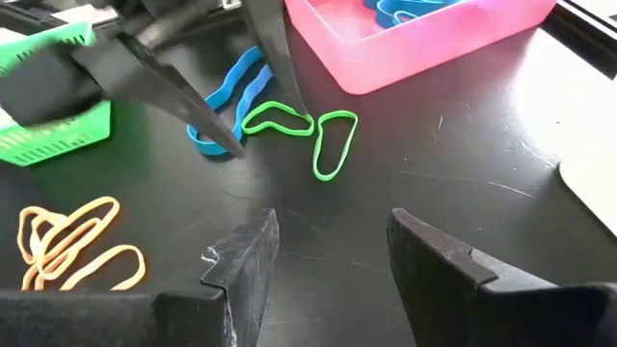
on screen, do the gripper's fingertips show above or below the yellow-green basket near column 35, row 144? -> below
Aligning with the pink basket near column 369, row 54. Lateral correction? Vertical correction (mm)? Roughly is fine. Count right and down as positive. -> [41, -55]
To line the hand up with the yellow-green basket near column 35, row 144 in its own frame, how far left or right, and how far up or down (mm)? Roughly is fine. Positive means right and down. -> [-263, 22]
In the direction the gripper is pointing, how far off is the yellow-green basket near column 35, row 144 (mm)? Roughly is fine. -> 183
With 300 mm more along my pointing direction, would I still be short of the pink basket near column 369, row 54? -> no
